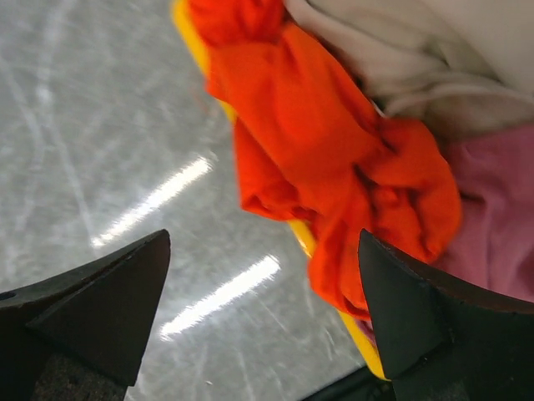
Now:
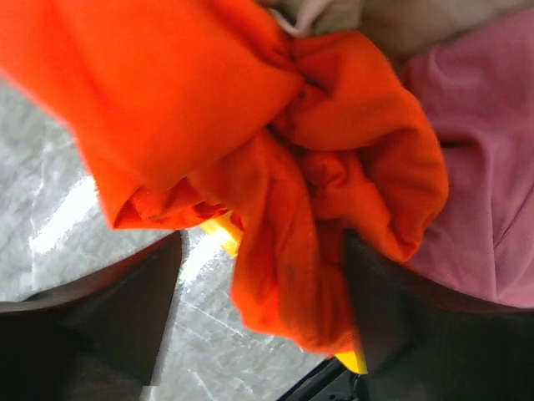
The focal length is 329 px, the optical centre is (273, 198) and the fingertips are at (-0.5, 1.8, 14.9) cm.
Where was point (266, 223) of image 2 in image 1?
[341, 223]
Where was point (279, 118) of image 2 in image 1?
[363, 162]
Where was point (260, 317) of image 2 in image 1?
[325, 283]
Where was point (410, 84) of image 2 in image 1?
[449, 157]
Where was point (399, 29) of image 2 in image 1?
[448, 125]
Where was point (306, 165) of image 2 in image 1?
[373, 194]
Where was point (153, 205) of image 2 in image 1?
[271, 199]
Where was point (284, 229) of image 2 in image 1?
[352, 228]
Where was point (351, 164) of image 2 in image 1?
[402, 197]
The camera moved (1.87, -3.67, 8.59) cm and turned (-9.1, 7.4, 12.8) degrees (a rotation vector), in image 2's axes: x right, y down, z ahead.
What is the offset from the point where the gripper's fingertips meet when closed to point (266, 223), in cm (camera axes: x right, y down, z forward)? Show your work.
Same point in image 1: (341, 223)
Lens distortion: small
With the camera's turn undone = (341, 223) rotated by (9.1, -7.4, -12.8) degrees = (296, 160)
Parallax in y = 160 - 223 = -63 px
Pixels from centre = 160 - 198 = -38 px
Depth = (focal length · move down - pixels from centre · move ahead) / parallax = (329 · (-3.67) - (-38) · 8.59) / (-63) = (-1207.43 - (-326.42)) / (-63) = -881.01 / (-63) = 14.0 cm
Right of the camera = (x - centre x) · depth / focal length = (266 - 273) · 14.0 / 329 = -0.3 cm
Down from the camera = (y - centre y) · depth / focal length = (223 - 198) · 14.0 / 329 = 1.1 cm
From the fingertips = (right, down, depth) - fingertips = (-0.3, 1.1, 14.0) - (-0.5, 1.8, 14.9) = (0.2, -0.7, -0.9) cm
If I closed now, would that point be between the fingertips? maybe
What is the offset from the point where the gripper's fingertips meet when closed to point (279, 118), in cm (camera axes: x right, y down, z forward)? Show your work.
Same point in image 1: (363, 162)
Lens distortion: small
With the camera's turn undone = (363, 162) rotated by (9.1, -7.4, -12.8) degrees = (305, 95)
Parallax in x = 305 - 279 = 26 px
Pixels from centre = 305 - 273 = 32 px
Depth = (focal length · move right - pixels from centre · move ahead) / parallax = (329 · 1.87 - 32 · 8.59) / 26 = (615.23 - 274.88) / 26 = 340.35 / 26 = 13.1 cm
Right of the camera = (x - centre x) · depth / focal length = (279 - 273) · 13.1 / 329 = 0.2 cm
Down from the camera = (y - centre y) · depth / focal length = (118 - 198) · 13.1 / 329 = -3.2 cm
From the fingertips = (right, down, depth) - fingertips = (0.2, -3.2, 13.1) - (-0.5, 1.8, 14.9) = (0.7, -5.0, -1.8) cm
If I closed now, would that point be between the fingertips? no
